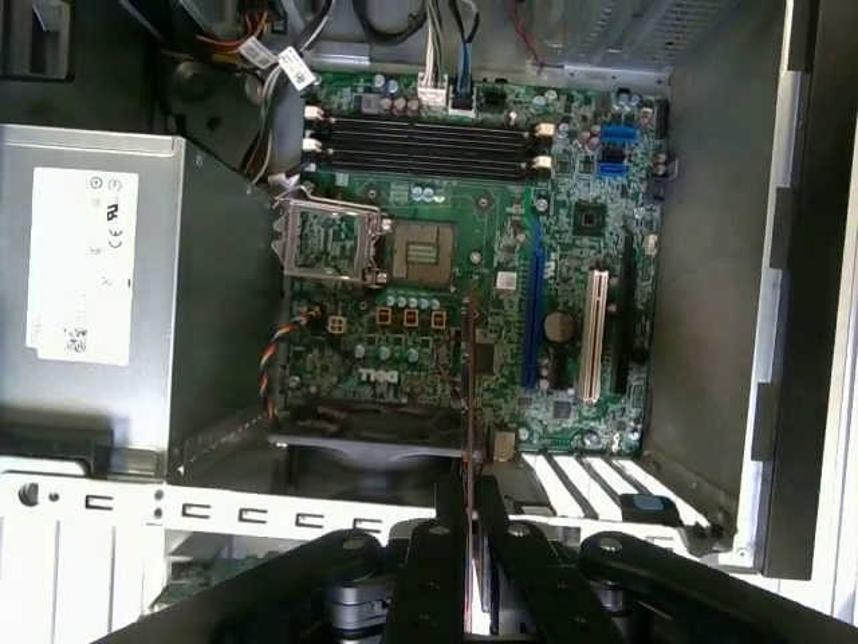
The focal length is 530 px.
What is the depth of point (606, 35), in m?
0.318
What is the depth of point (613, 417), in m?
0.359
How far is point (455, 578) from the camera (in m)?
0.091
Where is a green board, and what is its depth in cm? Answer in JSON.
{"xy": [492, 220], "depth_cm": 35.4}
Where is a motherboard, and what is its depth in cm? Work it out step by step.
Location: (472, 242)
Opposite edges: (285, 251), (654, 275)
Size in pixels = √((654 - 285)² + (275 - 251)²) = 370 px
Real size ≈ 24.3 cm
Depth = focal length · real size / size in pixels = 530 · 24.3 / 370 = 34.8 cm
